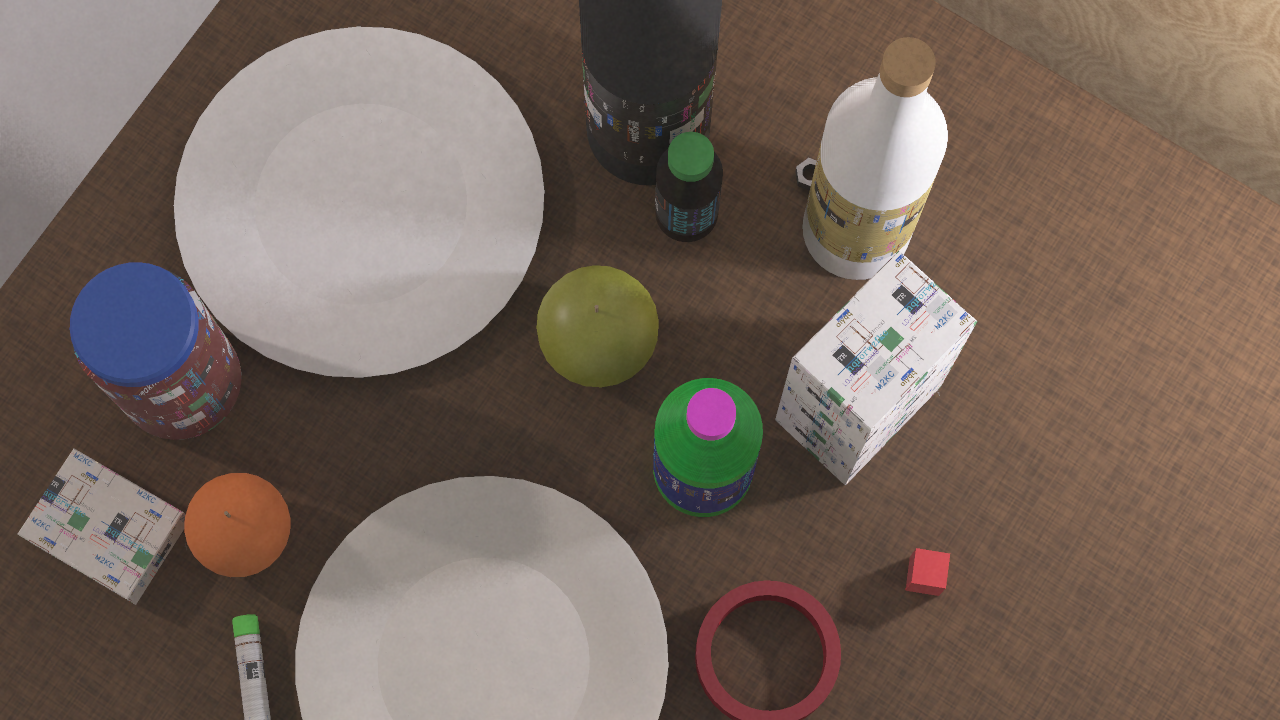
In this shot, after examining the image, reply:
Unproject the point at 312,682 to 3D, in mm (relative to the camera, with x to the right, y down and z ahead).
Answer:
(-215, 212, 1421)

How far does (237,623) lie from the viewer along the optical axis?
1434 mm

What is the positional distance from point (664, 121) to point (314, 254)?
0.903 ft

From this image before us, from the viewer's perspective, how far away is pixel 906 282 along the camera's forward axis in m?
1.337

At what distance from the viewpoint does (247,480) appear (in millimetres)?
1421

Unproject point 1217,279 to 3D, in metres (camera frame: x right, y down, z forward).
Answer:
(0.403, -0.056, 1.513)

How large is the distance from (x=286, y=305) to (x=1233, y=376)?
2.152ft

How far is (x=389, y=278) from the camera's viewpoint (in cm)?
150.8

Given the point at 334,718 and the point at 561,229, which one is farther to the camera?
the point at 561,229

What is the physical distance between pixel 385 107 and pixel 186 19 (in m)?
0.800

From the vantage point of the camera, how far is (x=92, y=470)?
1.450 meters

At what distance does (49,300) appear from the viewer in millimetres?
1507

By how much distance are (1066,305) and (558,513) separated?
15.08 inches

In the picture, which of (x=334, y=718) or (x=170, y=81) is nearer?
(x=334, y=718)

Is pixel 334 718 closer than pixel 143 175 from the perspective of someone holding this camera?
Yes

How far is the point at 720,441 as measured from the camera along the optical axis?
1.335 metres

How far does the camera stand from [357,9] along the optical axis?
5.130ft
